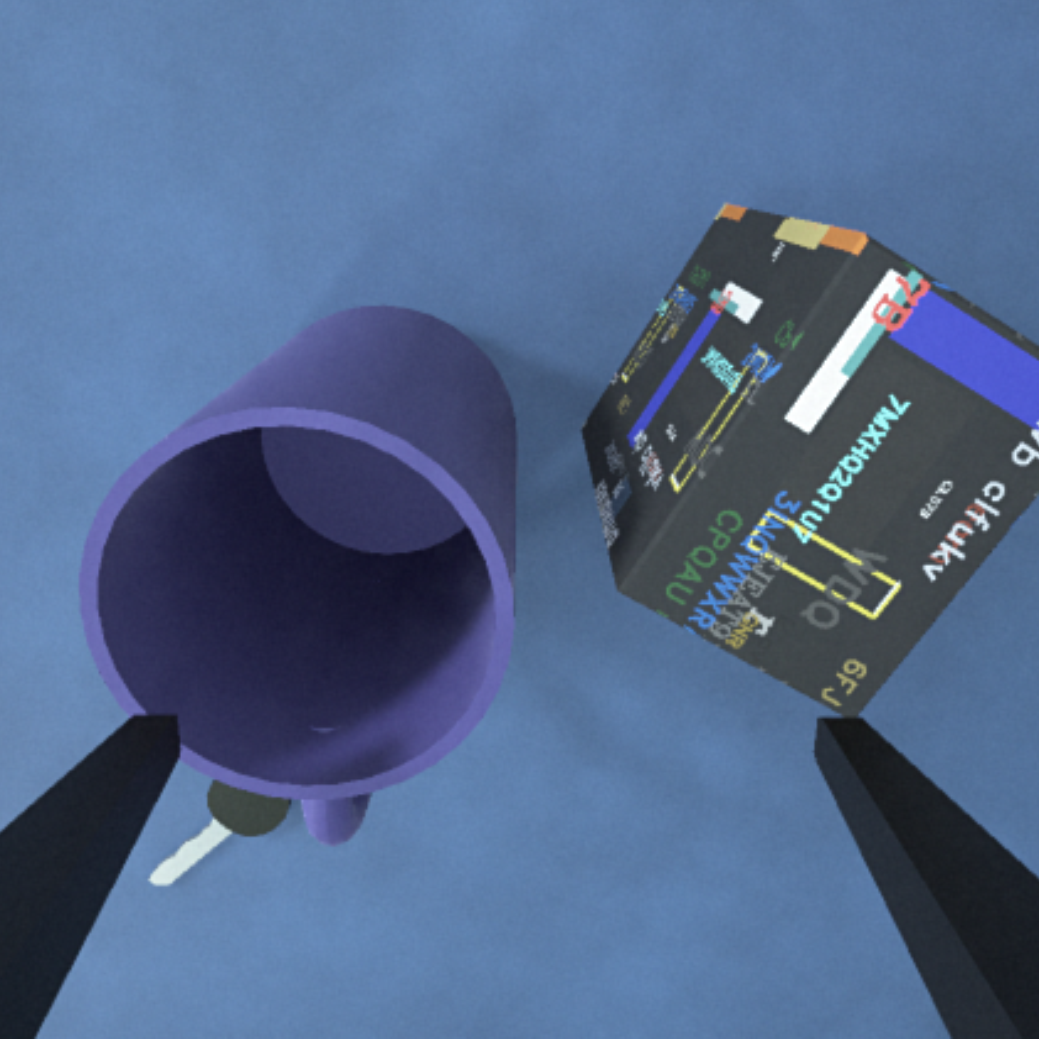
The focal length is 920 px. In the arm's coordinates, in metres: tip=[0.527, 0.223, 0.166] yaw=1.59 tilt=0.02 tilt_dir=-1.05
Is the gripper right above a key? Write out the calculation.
Key: pixel (225, 820)
Spot straight below the gripper: (507, 496)
Gap right in the picture ≈ -0.087 m
Gap up in the picture ≈ -0.106 m
Picture right, in the arm's axes = (cos(yaw), sin(yaw)) = (cos(1.59), sin(1.59)) = (-0.019, 1.000)
Picture up, in the arm's axes = (-sin(yaw), cos(yaw)) = (-1.000, -0.019)
Move = gap right × picture right + gap up × picture up = -0.087 × (-0.019, 1.000) + (-0.106) × (-1.000, -0.019) = (0.108, -0.085) m
New position = tip + move = (0.527, 0.223) + (0.108, -0.085) = (0.635, 0.138) m
Length of the move = √(0.108² + (-0.085)²) = 0.137 m
Lined up (within 0.02 m)? 0.137 ≥ 0.02, so no
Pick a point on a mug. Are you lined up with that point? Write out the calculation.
Mug: pixel (319, 566)
Spot straight below the gripper: (507, 496)
Gap right in the picture ≈ -0.049 m
Gap up in the picture ≈ -0.012 m
Picture right, in the arm's axes = (cos(yaw), sin(yaw)) = (cos(1.59), sin(1.59)) = (-0.019, 1.000)
Picture up, in the arm's axes = (-sin(yaw), cos(yaw)) = (-1.000, -0.019)
Move = gap right × picture right + gap up × picture up = -0.049 × (-0.019, 1.000) + (-0.012) × (-1.000, -0.019) = (0.013, -0.049) m
New position = tip + move = (0.527, 0.223) + (0.013, -0.049) = (0.540, 0.174) m
Length of the move = √(0.013² + (-0.049)²) = 0.051 m
Lined up (within 0.02 m)? 0.051 ≥ 0.02, so no
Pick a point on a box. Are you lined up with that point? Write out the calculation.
Box: pixel (820, 450)
Spot straight below the gripper: (507, 496)
Gap right in the picture ≈ 0.051 m
Gap up in the picture ≈ 0.045 m
Picture right, in the arm's axes = (cos(yaw), sin(yaw)) = (cos(1.59), sin(1.59)) = (-0.019, 1.000)
Picture up, in the arm's axes = (-sin(yaw), cos(yaw)) = (-1.000, -0.019)
Move = gap right × picture right + gap up × picture up = 0.051 × (-0.019, 1.000) + 0.045 × (-1.000, -0.019) = (-0.046, 0.050) m
New position = tip + move = (0.527, 0.223) + (-0.046, 0.050) = (0.481, 0.273) m
Length of the move = √((-0.046)² + 0.050²) = 0.068 m
Lined up (within 0.02 m)? 0.068 ≥ 0.02, so no
